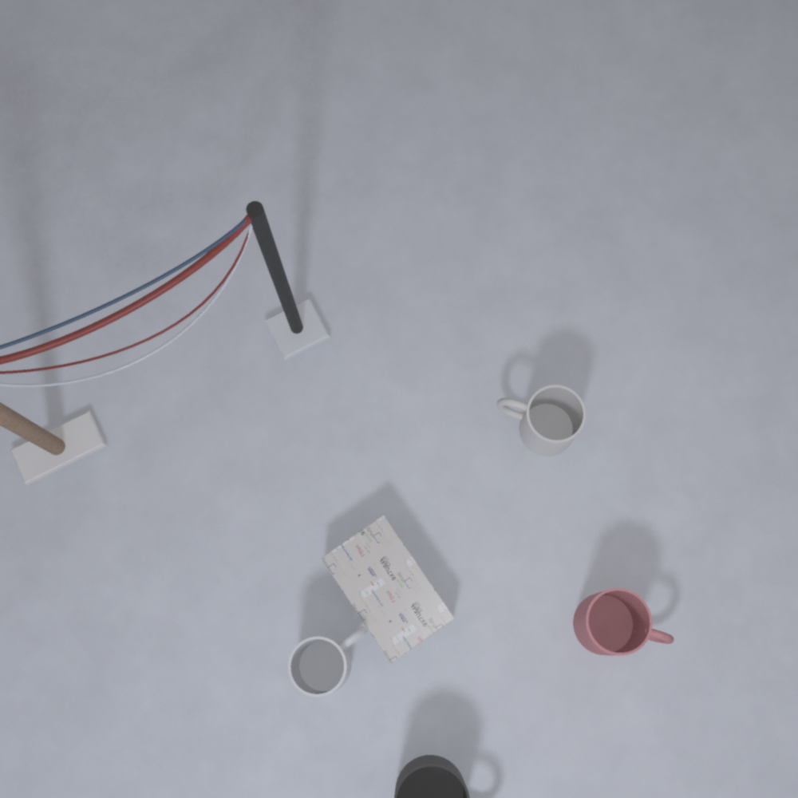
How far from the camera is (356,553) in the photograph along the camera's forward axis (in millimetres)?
1356

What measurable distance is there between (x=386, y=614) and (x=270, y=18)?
33.85 inches

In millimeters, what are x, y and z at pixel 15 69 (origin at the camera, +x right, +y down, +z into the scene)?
(-545, -468, 1572)

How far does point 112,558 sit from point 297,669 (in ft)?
0.919

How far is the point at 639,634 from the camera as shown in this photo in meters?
1.331

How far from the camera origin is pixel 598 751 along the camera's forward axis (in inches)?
53.39

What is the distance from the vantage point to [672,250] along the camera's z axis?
4.921ft

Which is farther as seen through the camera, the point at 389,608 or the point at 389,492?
the point at 389,492

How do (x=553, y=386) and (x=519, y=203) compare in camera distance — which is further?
(x=519, y=203)

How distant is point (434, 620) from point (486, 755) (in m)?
0.182

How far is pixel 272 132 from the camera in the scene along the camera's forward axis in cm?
154.6

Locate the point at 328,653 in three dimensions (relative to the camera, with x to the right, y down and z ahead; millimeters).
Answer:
(-88, 318, 1382)

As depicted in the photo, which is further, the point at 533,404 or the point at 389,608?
the point at 533,404

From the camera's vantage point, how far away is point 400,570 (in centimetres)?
135.1

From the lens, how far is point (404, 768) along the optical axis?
4.388ft

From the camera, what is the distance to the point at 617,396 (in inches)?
57.31

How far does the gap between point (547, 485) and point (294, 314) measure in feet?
1.287
